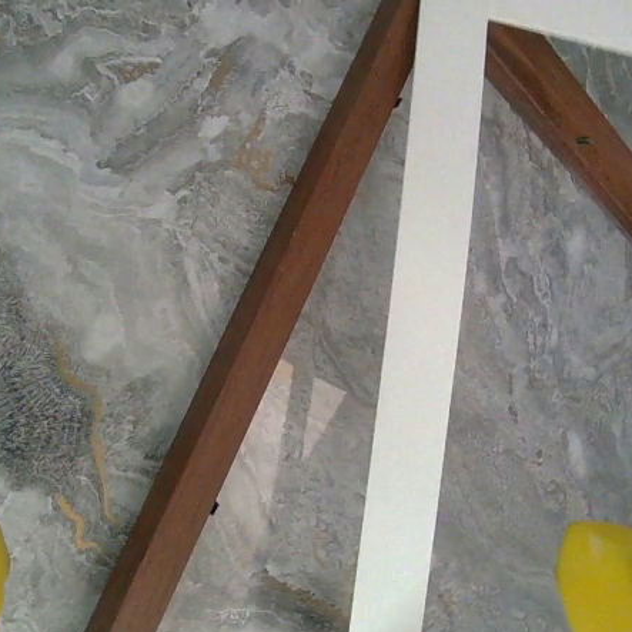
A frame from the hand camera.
To be level with the wooden moulding located at (525, 67), the gripper must still advance 8 inches.
The alignment correction needed for the wooden moulding located at (525, 67) in the end effector's frame is 4 inches right and 3 inches up.
